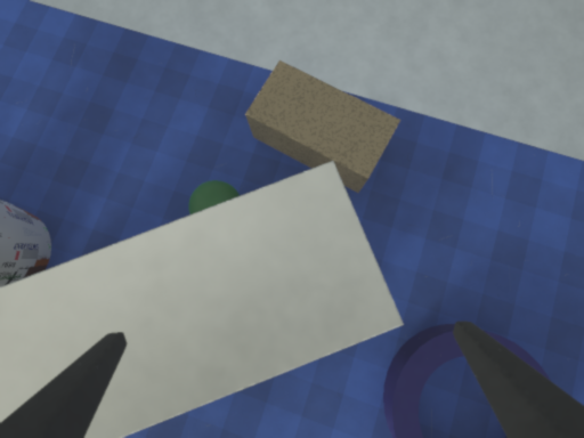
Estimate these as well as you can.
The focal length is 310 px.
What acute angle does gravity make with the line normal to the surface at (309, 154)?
89 degrees
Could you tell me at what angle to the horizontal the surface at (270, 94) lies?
0 degrees
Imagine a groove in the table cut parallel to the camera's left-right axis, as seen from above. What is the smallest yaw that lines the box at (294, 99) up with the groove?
30 degrees
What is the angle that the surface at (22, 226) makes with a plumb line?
7 degrees
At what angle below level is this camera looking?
80 degrees
